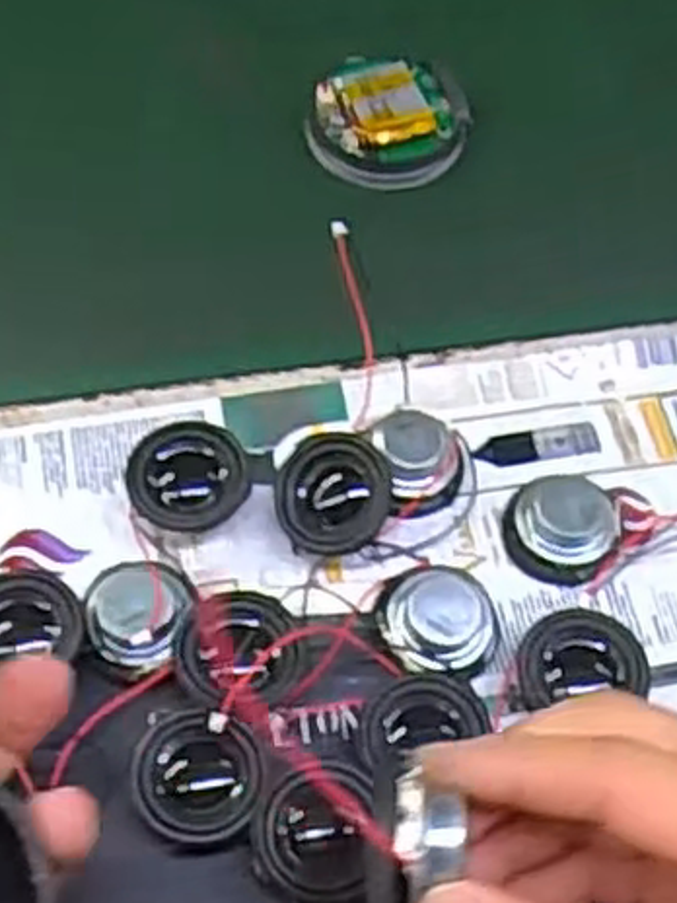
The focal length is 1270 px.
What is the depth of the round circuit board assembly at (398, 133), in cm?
48.5
